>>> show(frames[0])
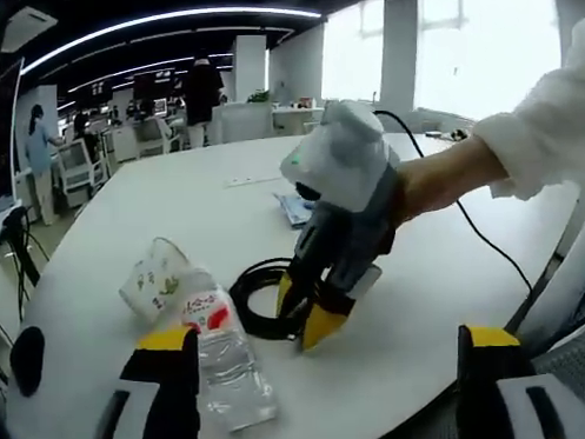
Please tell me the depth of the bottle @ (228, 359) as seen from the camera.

Estimated at 15.5 cm.

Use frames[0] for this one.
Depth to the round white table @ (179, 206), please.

It's about 50.7 cm away.

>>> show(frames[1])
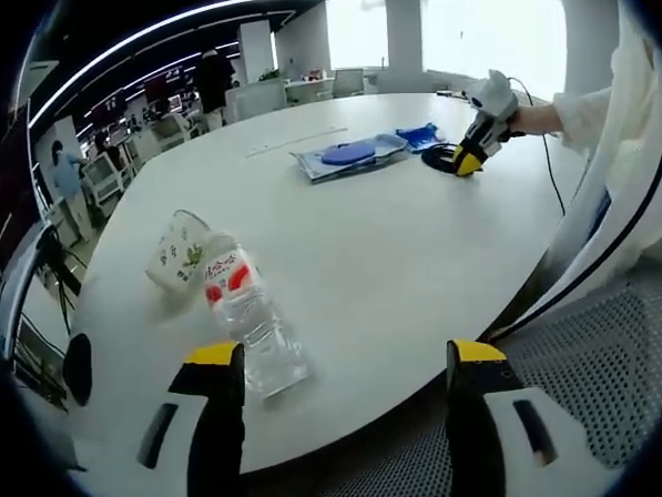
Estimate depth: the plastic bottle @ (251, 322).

The depth is 14.5 cm.

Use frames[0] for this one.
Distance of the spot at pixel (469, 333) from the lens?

About 7.9 cm from the camera.

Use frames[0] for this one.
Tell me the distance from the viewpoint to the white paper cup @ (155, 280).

Maybe 22.9 cm.

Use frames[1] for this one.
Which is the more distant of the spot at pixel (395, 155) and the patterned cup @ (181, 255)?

The spot at pixel (395, 155) sits farther back.

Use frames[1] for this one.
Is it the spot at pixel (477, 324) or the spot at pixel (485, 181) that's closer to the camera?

The spot at pixel (477, 324), by the look of it.

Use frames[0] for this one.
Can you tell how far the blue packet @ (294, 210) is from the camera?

Roughly 44.9 cm from the viewpoint.

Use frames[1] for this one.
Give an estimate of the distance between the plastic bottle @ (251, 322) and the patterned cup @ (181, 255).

approx 12.7 cm

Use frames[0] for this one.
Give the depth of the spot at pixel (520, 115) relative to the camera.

It's roughly 14.4 cm from the lens.

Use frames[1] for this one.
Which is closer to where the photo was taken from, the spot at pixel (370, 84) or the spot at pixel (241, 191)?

The spot at pixel (241, 191) is in front.

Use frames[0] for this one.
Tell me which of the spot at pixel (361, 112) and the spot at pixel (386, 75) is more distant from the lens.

The farther one is the spot at pixel (386, 75).

